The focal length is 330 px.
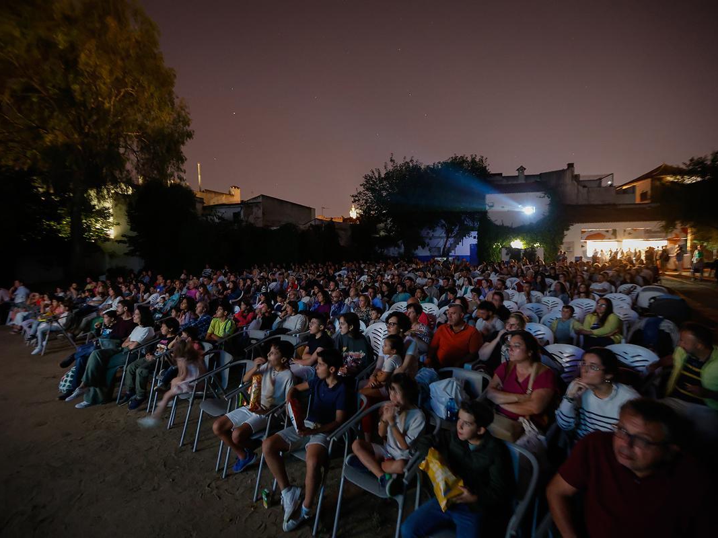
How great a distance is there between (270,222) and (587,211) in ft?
85.2

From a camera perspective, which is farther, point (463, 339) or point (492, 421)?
point (463, 339)

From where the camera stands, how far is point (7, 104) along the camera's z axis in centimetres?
1522

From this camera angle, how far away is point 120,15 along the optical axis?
1742cm

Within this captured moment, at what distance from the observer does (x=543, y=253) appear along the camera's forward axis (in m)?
24.9

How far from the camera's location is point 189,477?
11.2 ft

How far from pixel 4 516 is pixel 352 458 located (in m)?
3.16

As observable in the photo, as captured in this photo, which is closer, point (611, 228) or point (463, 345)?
point (463, 345)

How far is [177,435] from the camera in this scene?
4.18 meters

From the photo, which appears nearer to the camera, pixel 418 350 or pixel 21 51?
pixel 418 350

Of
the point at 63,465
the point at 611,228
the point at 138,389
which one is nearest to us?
the point at 63,465

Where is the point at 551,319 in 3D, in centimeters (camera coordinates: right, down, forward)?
(337, 87, 582)

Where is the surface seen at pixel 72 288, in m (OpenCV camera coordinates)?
(-9.02, 0.60, 10.42)

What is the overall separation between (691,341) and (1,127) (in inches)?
960

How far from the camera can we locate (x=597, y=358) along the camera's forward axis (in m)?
2.46

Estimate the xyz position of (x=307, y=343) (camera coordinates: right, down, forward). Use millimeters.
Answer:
(-752, 1082, 4800)

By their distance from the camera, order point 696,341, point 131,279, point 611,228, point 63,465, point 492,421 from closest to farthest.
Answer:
1. point 492,421
2. point 696,341
3. point 63,465
4. point 131,279
5. point 611,228

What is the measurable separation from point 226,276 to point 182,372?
1061 centimetres

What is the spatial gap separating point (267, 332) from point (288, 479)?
321 cm

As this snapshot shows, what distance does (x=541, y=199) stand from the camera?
27114 millimetres

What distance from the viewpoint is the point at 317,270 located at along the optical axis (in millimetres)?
17965

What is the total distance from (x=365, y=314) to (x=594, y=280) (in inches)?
325

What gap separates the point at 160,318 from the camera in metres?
8.26
